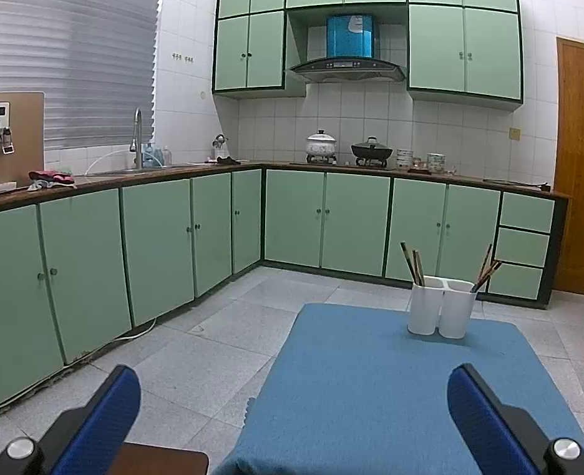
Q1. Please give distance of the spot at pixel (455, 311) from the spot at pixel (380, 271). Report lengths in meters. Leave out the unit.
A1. 1.83

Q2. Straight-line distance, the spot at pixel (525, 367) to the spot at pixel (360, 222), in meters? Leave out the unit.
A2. 1.96

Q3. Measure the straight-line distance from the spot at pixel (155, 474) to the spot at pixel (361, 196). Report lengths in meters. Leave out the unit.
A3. 2.18

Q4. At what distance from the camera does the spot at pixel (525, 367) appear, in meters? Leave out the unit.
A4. 0.68

